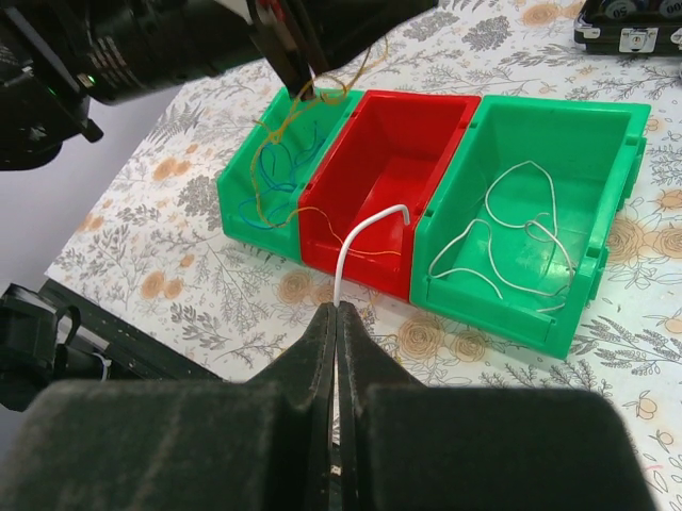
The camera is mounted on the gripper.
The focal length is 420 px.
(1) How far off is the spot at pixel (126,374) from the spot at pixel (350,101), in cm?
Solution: 39.3
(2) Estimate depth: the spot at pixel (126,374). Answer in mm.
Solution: 477
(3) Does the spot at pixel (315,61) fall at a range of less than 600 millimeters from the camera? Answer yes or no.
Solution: yes
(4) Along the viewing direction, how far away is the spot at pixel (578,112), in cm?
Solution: 30.3
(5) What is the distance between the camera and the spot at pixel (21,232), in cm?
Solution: 67.1
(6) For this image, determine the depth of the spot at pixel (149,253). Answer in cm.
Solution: 56.4
